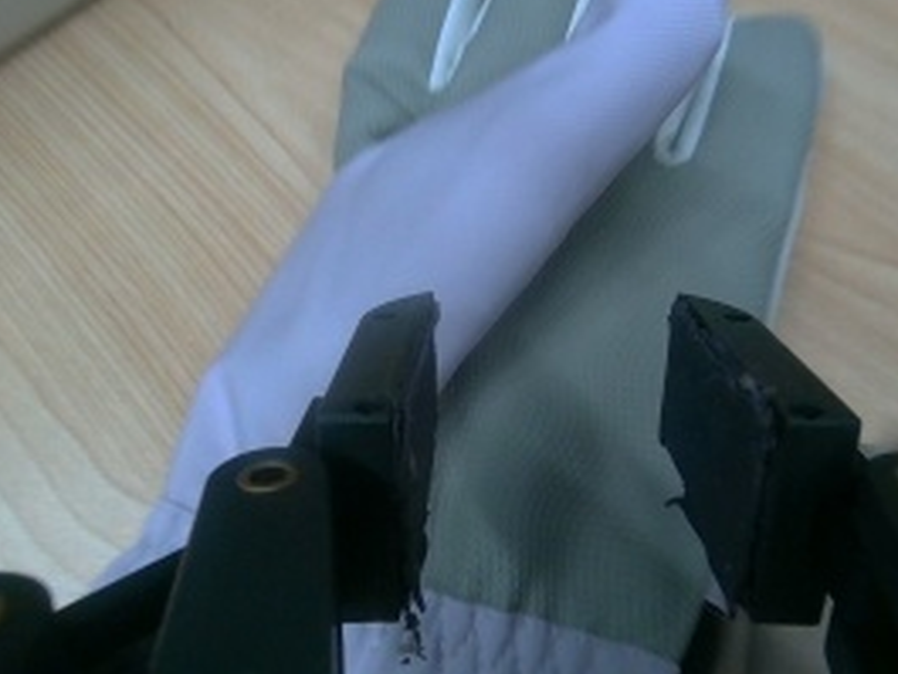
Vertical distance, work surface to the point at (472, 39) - 2 centimeters
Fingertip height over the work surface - 5 centimeters
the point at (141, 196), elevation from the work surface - 0 centimeters
